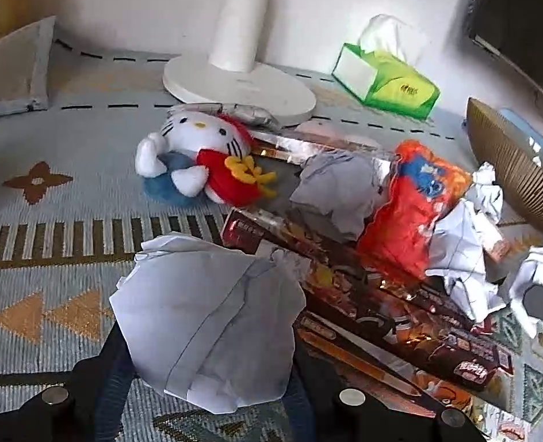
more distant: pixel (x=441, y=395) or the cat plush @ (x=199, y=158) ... The cat plush @ (x=199, y=158)
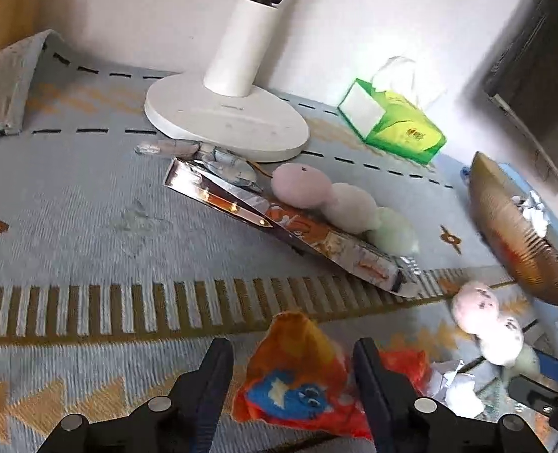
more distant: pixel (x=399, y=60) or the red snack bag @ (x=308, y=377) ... Pixel (x=399, y=60)
